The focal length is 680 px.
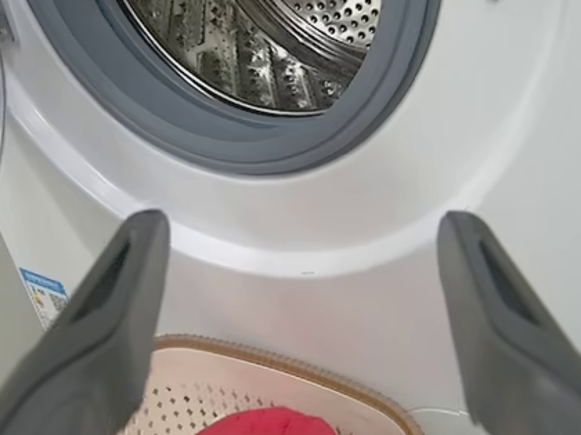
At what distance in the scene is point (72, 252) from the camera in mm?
650

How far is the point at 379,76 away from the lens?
1.321ft

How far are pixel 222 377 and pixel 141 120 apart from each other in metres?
0.231

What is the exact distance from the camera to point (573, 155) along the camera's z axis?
13.98 inches

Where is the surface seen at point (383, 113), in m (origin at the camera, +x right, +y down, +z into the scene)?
(0.058, -0.065, 0.425)

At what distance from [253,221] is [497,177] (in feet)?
0.677

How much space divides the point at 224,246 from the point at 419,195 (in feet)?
0.592

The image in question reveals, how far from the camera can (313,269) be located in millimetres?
503

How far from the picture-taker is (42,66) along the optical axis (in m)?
0.553

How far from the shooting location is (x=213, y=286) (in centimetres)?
56.4

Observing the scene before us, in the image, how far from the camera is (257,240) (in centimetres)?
53.6

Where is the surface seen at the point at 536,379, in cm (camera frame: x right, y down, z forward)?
(2.7, 1.8, 7.7)

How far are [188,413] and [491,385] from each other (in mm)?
571

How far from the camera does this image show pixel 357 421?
0.527 m

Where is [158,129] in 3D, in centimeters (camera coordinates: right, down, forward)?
(-10.4, -7.0, 52.9)

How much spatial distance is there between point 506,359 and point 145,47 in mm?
553

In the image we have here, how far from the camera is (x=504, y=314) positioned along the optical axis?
3.36 inches
